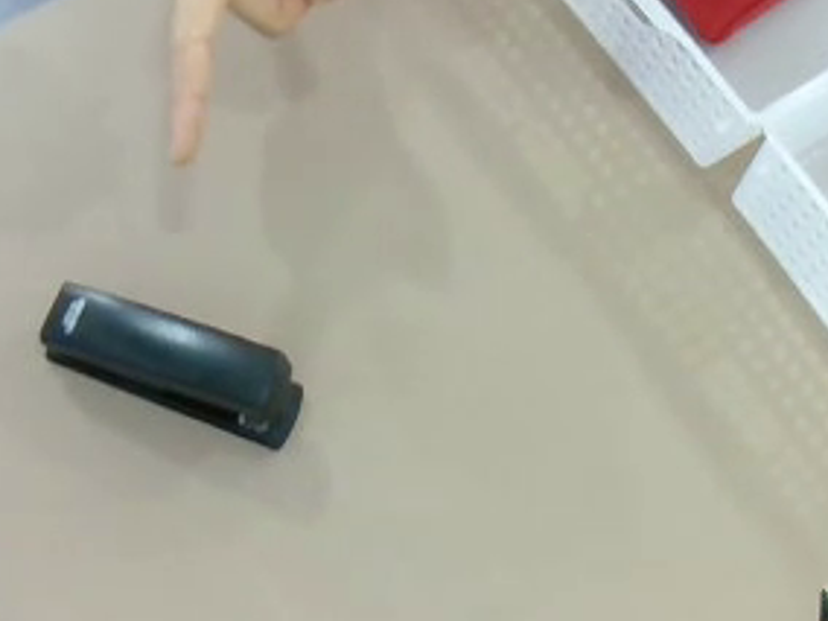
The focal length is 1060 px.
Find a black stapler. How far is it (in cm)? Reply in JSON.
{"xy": [231, 383], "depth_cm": 43.2}
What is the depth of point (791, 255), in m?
0.538
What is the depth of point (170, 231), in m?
0.507
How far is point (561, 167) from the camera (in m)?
0.553
